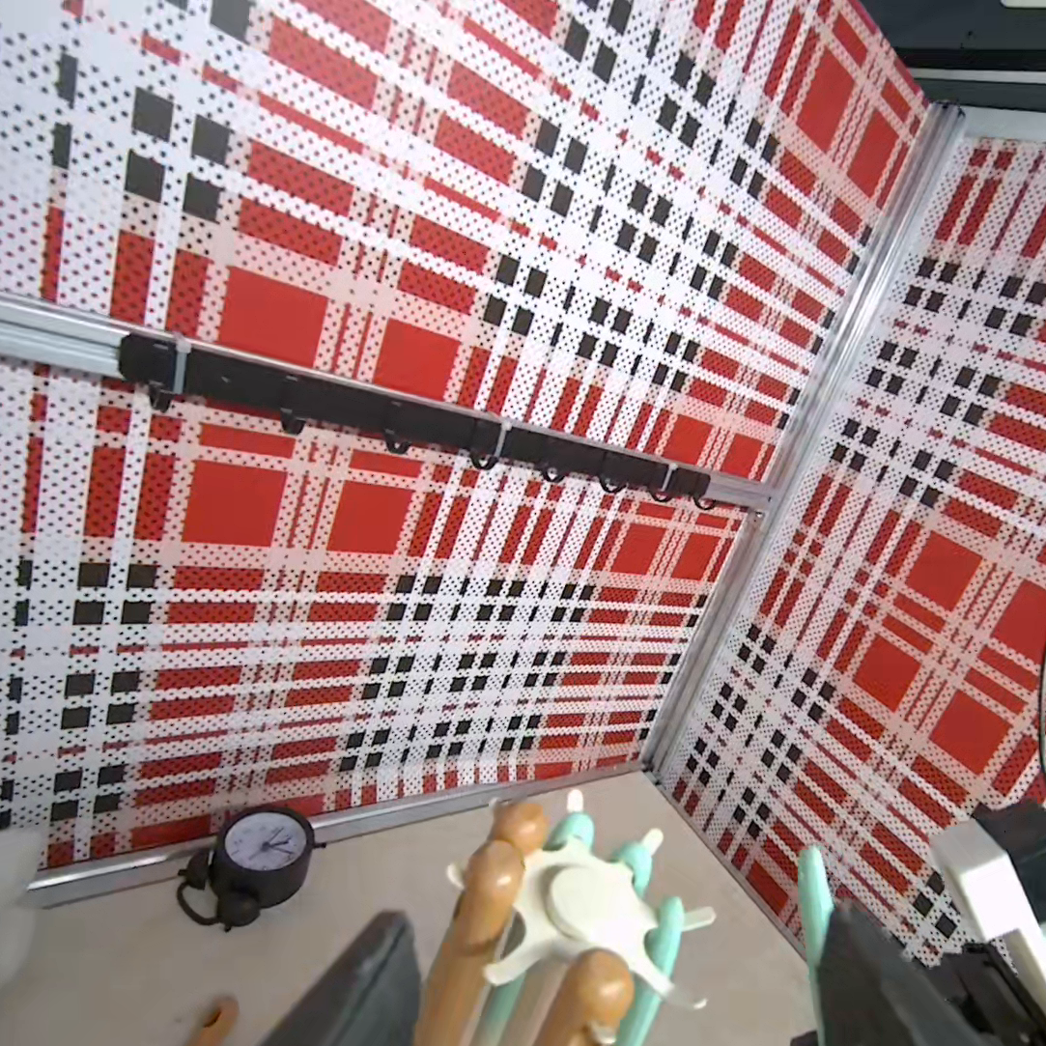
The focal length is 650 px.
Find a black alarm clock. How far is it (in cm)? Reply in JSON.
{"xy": [253, 871], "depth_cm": 59.9}
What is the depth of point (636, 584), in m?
0.901
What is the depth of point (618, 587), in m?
0.885
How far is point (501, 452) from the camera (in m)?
0.616
